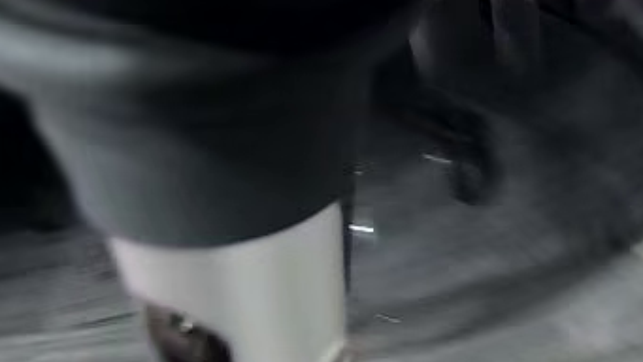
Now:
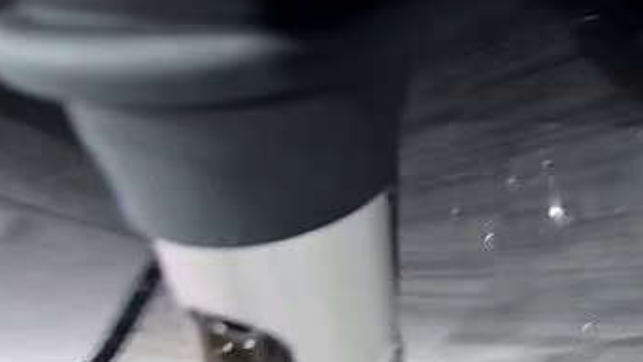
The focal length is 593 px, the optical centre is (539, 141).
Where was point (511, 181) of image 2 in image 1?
hidden
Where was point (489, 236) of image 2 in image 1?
hidden
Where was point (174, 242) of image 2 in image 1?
on the gripper
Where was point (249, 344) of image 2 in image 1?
on the gripper
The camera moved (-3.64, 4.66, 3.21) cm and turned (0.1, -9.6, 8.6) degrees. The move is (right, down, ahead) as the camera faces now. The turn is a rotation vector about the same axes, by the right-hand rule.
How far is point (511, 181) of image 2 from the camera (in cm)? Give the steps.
Same point in image 1: hidden, so can't triangulate
Depth ~ 13.0 cm
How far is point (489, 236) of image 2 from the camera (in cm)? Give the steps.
Same point in image 1: hidden, so can't triangulate
Depth ~ 15.3 cm
